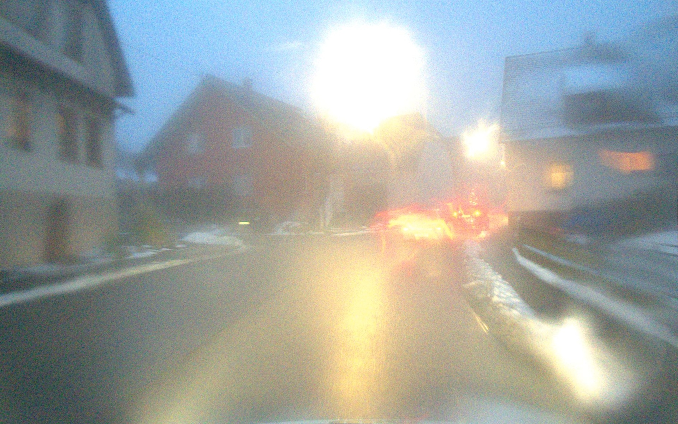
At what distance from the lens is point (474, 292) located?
34.3 ft

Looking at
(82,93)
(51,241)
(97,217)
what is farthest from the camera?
(97,217)

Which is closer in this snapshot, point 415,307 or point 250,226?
point 415,307

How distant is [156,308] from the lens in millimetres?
8450

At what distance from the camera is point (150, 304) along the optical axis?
8944 mm

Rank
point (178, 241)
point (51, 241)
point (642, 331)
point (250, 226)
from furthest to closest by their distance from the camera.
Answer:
1. point (250, 226)
2. point (178, 241)
3. point (51, 241)
4. point (642, 331)

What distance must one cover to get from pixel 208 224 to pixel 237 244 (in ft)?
32.5

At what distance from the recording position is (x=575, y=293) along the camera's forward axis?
9864 mm

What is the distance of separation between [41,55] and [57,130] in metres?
1.80

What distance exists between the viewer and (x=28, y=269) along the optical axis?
12089mm

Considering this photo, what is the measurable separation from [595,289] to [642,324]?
95.9 inches

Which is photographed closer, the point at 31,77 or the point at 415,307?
the point at 415,307

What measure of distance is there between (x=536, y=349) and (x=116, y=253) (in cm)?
1328

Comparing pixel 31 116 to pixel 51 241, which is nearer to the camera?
pixel 31 116

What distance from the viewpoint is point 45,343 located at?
635 cm

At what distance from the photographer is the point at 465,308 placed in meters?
8.94

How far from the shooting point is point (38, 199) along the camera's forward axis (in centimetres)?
1375

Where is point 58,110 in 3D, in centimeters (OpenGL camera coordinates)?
(-745, 243, -1485)

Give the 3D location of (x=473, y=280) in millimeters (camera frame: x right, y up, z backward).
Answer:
(2665, -1403, -11761)

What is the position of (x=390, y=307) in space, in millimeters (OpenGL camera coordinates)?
(736, -1500, -9090)

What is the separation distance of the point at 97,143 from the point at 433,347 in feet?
47.2

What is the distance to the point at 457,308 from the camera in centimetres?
900

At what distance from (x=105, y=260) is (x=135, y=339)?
29.6ft
